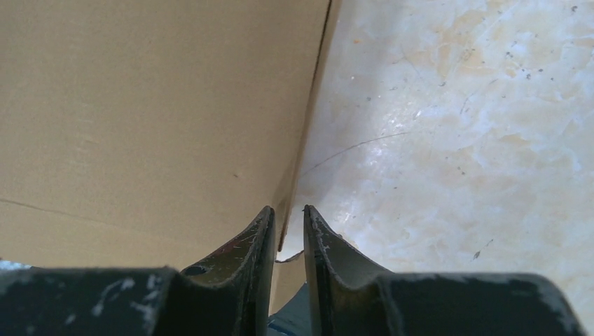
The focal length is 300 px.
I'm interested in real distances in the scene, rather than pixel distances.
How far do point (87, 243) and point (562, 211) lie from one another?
32.7 cm

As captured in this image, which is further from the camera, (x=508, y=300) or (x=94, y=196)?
(x=94, y=196)

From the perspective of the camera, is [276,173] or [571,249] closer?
[276,173]

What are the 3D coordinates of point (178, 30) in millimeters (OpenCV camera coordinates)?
(-56, -65, 141)

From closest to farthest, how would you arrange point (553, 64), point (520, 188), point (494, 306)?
point (494, 306) < point (553, 64) < point (520, 188)

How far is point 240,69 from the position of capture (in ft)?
0.475

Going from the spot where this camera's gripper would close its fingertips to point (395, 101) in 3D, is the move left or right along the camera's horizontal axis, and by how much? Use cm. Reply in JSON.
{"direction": "right", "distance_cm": 7.3}

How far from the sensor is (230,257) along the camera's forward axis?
0.275 ft

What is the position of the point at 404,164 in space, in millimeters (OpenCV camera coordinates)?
(81, -4, 227)

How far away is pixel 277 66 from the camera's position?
0.475 feet

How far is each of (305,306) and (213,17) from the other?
24.2 cm

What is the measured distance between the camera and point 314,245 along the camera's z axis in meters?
0.096

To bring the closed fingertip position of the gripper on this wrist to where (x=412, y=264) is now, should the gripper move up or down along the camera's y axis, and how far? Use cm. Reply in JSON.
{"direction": "down", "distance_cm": 6.0}

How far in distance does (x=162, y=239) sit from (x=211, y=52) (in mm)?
103

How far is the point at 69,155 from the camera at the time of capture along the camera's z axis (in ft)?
0.509

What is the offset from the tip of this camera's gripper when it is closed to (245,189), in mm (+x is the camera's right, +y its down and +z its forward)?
(-23, -10, 8)

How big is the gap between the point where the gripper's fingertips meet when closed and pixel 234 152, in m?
0.041

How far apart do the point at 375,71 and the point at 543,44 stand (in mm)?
107

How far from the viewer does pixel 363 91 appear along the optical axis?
0.212 m

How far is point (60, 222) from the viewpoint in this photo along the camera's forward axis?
0.545 ft

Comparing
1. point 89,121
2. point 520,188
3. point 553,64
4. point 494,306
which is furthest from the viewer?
point 520,188

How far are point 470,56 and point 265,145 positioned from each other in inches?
5.98

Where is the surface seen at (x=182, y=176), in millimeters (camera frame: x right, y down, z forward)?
(-59, 3, 156)

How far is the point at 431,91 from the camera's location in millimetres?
208

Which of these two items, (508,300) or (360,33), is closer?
(508,300)

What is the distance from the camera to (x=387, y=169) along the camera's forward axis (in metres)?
0.230
